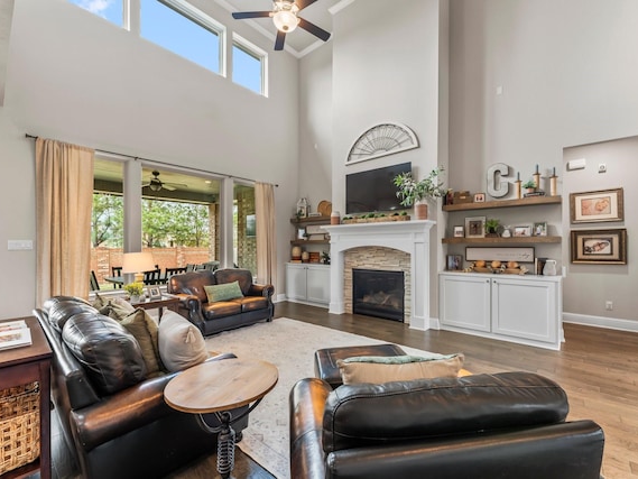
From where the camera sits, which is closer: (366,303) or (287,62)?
(366,303)

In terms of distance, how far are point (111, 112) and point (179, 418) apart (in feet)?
14.9

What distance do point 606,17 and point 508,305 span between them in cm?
376

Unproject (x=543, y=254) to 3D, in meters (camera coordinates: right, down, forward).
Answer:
(3.04, 0.20, 4.04)

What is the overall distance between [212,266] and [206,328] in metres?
2.08

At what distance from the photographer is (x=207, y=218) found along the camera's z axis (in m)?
6.57

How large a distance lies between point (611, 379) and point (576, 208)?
2978mm

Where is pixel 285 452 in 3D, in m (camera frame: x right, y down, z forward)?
(-0.20, 1.32, 1.91)

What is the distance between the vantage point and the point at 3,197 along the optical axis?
376 cm

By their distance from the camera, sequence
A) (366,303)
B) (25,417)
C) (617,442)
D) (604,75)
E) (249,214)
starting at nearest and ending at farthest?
(25,417) < (617,442) < (604,75) < (366,303) < (249,214)

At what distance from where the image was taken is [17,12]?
152 inches

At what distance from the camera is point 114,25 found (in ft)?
15.0

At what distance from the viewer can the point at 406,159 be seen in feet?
16.1

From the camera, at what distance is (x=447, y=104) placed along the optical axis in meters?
4.83

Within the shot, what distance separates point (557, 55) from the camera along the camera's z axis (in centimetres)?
398

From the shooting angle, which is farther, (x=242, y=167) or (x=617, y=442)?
(x=242, y=167)

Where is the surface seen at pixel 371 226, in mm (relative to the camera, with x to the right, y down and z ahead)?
(885, -225, 5062)

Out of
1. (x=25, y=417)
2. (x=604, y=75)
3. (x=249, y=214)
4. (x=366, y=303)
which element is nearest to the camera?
(x=25, y=417)

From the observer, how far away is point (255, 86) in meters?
6.54

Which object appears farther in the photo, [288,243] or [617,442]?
[288,243]

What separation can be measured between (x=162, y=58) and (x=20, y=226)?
3.18m

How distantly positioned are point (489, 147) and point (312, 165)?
12.1 feet

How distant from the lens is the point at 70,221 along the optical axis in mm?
4130
